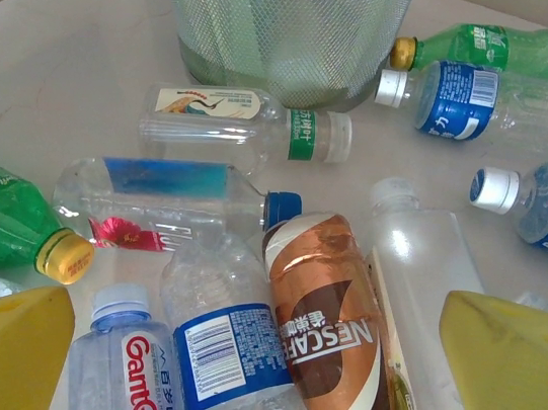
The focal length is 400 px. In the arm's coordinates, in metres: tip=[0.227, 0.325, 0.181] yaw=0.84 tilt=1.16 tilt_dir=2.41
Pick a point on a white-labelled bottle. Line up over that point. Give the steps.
White-labelled bottle: at (244, 129)
Where the gripper would land: (254, 398)
Error right in the picture: about -0.009 m
Error up in the picture: about 0.172 m
Picture right, in the arm's axes = (cos(yaw), sin(yaw)) = (cos(0.84), sin(0.84)) = (0.667, 0.745)
Picture up, in the arm's axes = (-sin(yaw), cos(yaw)) = (-0.745, 0.667)
Move = error right * picture right + error up * picture up = -0.009 * (0.667, 0.745) + 0.172 * (-0.745, 0.667) = (-0.134, 0.108) m
Target = tip + move = (0.227, 0.325) + (-0.134, 0.108) = (0.093, 0.433) m
Distance to move = sqrt((-0.134)^2 + 0.108^2) = 0.172 m
Already lined up (within 0.02 m)? 0.172 >= 0.02, so no
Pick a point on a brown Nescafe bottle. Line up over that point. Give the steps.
Brown Nescafe bottle: at (329, 319)
Where the gripper would land: (254, 398)
Error right in the picture: about 0.037 m
Error up in the picture: about 0.035 m
Picture right, in the arm's axes = (cos(yaw), sin(yaw)) = (cos(0.84), sin(0.84)) = (0.667, 0.745)
Picture up, in the arm's axes = (-sin(yaw), cos(yaw)) = (-0.745, 0.667)
Move = error right * picture right + error up * picture up = 0.037 * (0.667, 0.745) + 0.035 * (-0.745, 0.667) = (-0.001, 0.051) m
Target = tip + move = (0.227, 0.325) + (-0.001, 0.051) = (0.226, 0.376) m
Distance to move = sqrt((-0.001)^2 + 0.051^2) = 0.051 m
Already lined up (within 0.02 m)? 0.051 >= 0.02, so no
